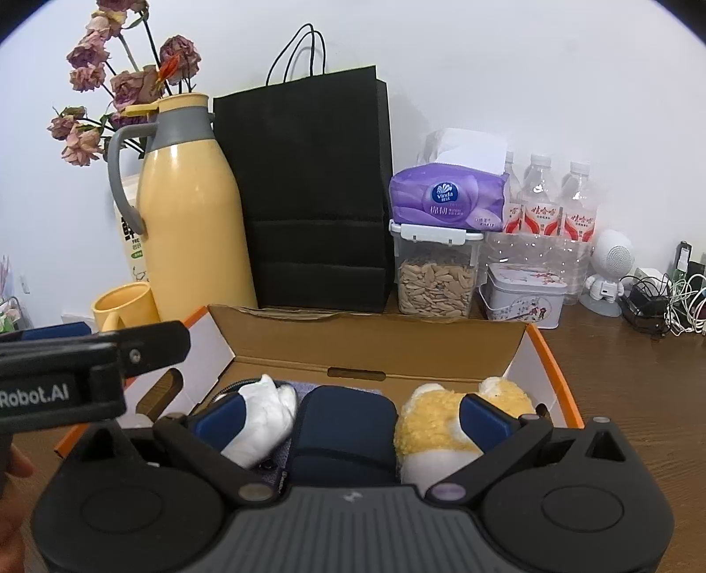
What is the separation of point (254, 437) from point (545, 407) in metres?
0.208

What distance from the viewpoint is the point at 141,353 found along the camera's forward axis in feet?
0.334

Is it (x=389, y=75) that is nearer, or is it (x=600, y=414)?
(x=600, y=414)

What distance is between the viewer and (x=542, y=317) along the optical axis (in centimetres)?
38.6

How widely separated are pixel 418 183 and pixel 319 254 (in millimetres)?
166

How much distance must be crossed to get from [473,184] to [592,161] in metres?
0.272

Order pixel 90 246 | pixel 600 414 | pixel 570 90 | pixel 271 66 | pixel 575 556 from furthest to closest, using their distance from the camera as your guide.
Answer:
pixel 90 246 > pixel 271 66 > pixel 570 90 > pixel 600 414 > pixel 575 556

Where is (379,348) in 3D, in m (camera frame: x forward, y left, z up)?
(0.311, -0.024, -0.029)

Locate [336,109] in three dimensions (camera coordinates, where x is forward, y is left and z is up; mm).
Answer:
(344, 22, 256)

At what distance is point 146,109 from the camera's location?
252 mm

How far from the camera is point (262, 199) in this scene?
43.2 cm

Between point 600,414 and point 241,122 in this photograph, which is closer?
point 600,414

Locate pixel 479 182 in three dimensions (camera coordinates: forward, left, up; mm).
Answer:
(319, -137, 149)

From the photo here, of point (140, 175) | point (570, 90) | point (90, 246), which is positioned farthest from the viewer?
point (90, 246)

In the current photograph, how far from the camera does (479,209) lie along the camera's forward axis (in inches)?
13.05

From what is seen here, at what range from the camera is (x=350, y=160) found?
37.2cm

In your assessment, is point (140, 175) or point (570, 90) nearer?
point (140, 175)

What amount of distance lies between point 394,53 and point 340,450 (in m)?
0.520

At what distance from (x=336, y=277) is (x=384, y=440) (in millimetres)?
281

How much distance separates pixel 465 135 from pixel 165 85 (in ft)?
1.378

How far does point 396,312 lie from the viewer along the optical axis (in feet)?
1.481

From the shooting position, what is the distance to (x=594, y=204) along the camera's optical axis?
376 millimetres

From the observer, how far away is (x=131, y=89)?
0.902ft
